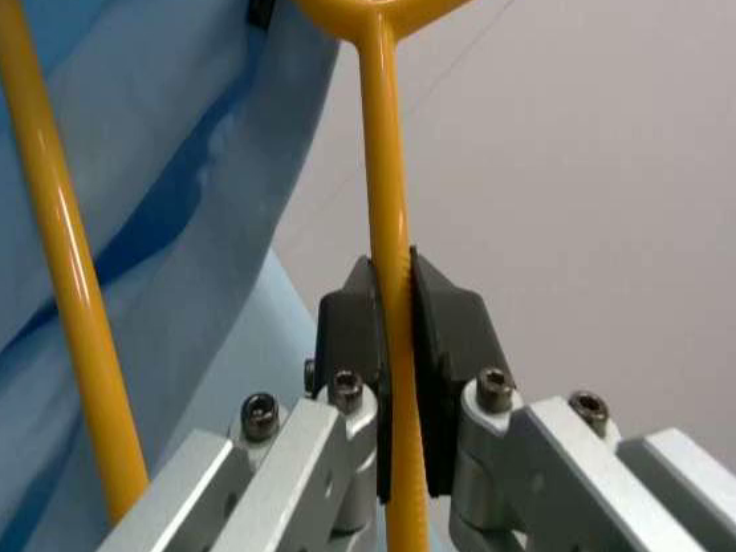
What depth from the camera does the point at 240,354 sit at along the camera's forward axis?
629 millimetres

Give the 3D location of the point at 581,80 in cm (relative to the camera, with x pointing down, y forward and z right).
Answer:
(-21.7, 65.4, 31.6)

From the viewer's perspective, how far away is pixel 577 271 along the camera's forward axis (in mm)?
628

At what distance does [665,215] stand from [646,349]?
0.475ft

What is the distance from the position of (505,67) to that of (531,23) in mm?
63

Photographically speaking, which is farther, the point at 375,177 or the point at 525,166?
the point at 525,166

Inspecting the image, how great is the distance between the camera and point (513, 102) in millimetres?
666

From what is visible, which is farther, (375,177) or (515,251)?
(515,251)

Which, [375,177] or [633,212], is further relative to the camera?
[633,212]

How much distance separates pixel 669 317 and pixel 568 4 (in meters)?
0.374

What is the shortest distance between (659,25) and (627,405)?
1.347ft

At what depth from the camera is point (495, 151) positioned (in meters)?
0.662

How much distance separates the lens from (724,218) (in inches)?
24.09

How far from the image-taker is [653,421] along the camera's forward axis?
0.595 meters

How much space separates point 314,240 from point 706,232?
1.832ft

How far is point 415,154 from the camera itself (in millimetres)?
679

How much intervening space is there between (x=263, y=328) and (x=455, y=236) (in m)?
0.306

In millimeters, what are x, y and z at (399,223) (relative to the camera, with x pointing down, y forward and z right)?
(-12, 132, 9)

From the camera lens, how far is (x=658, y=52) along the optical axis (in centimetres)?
63.8

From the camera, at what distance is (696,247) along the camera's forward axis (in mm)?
612

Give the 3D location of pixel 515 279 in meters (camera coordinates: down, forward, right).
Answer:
(0.004, 0.637, 0.214)
